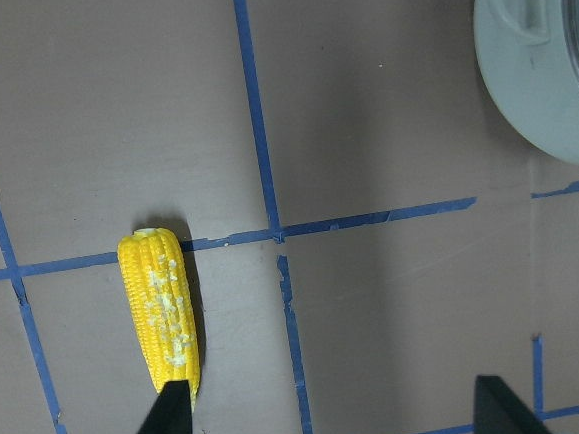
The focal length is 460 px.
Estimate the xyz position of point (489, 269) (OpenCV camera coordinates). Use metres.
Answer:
(0.190, 0.050, 0.440)

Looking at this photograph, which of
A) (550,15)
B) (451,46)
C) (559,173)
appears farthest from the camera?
(559,173)

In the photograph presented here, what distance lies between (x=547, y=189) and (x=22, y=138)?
1.530 feet

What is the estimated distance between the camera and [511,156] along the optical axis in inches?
16.42

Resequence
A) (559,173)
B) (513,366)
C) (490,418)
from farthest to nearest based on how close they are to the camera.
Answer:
(513,366) → (559,173) → (490,418)

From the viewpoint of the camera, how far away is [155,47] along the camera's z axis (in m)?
0.38

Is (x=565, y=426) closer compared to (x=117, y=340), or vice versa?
(x=117, y=340)

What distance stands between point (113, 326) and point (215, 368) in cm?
10.4

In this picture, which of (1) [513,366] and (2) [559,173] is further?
(1) [513,366]

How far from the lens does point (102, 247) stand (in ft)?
1.37

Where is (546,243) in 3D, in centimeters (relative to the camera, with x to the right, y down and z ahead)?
(24.3, 2.5, 43.7)

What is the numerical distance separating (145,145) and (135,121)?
0.02 m

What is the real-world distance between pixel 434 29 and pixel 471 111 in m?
0.08

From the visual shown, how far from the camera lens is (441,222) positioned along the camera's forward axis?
0.43 meters

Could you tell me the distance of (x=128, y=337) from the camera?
17.29 inches

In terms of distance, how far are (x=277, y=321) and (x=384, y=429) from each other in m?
0.16

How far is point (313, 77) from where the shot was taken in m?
0.39

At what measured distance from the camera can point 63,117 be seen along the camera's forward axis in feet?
1.28

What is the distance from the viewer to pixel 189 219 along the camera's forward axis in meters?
0.42

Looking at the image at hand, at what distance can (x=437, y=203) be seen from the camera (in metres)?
0.42

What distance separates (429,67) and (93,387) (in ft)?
1.41

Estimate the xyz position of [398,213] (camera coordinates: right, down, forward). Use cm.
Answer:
(10.0, -0.3, 42.4)
